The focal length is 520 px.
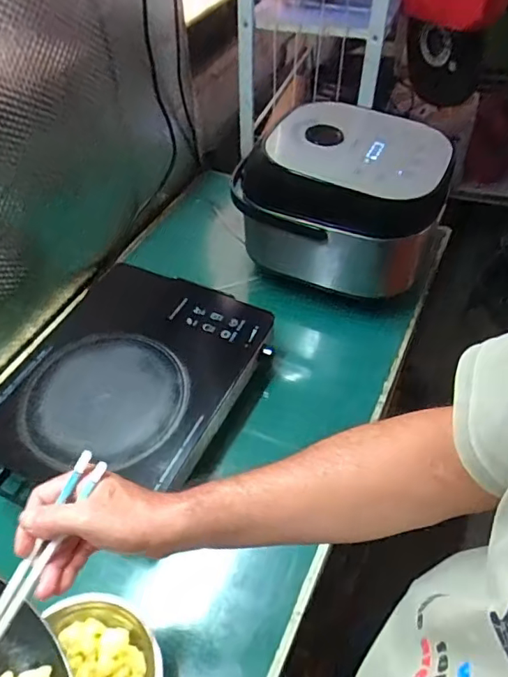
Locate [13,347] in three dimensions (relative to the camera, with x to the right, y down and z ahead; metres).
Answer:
(-0.423, 0.017, 0.921)

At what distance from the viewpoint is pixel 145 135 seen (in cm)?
109.4

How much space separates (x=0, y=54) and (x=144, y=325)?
511 mm

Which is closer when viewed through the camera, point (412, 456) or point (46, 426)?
point (412, 456)

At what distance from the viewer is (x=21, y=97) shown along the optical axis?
0.794m

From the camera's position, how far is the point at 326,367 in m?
1.072

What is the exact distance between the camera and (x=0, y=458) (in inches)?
27.60

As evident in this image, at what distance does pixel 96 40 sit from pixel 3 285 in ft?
1.483

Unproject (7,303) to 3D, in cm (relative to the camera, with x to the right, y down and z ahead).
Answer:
(-41.9, -5.9, 89.0)

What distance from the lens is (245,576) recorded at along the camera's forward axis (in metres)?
0.642

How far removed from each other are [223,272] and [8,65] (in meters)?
0.586

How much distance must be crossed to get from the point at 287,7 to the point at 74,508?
3.783 ft

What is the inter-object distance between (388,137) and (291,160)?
17.8cm

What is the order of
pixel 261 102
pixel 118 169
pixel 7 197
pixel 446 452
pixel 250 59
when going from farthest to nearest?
pixel 261 102, pixel 250 59, pixel 118 169, pixel 7 197, pixel 446 452

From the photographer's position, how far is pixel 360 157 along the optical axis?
0.842 m

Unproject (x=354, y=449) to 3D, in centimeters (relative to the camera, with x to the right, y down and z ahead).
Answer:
(8.3, 9.1, 43.2)

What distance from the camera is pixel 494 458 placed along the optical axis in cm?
35.6

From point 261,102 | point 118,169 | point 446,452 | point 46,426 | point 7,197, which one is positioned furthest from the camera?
point 261,102

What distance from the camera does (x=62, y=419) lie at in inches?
28.69

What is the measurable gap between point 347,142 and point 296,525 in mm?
701

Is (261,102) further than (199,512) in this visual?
Yes

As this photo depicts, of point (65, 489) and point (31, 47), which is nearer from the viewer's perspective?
point (65, 489)

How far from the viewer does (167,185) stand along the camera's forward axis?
47.36 inches
